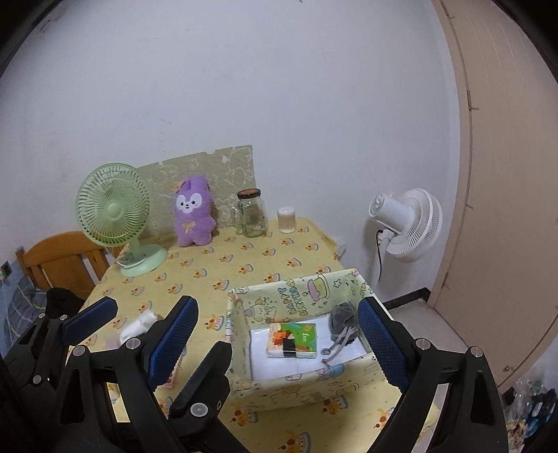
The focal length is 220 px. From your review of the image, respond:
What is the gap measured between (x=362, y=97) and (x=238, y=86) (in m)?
0.449

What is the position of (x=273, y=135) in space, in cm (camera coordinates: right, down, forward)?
(-1.1, -34.9, 65.5)

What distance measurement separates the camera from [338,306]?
0.311m

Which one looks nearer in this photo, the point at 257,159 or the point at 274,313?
the point at 274,313

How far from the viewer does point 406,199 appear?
71.0 cm

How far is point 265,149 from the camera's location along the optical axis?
672 mm

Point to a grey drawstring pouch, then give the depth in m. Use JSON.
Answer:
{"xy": [344, 319], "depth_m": 0.275}

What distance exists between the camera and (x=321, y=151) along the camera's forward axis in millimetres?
704

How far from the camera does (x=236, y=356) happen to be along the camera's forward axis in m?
0.209

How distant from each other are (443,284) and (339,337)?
3.997 feet

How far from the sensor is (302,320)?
33.2 cm

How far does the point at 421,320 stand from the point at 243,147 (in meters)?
1.368

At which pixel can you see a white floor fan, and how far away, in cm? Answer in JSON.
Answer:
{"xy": [406, 223], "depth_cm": 65.9}

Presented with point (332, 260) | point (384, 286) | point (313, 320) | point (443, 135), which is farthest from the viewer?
point (384, 286)

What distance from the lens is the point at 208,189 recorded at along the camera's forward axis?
0.660 m

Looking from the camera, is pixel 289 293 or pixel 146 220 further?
pixel 146 220

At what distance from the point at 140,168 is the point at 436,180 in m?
1.288

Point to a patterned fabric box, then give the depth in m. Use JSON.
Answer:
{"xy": [300, 293], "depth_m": 0.311}

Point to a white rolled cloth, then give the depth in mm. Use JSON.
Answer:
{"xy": [138, 324], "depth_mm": 296}

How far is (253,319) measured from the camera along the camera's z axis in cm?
31.8

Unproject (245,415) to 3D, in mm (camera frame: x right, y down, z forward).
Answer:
(-41, 227, 208)
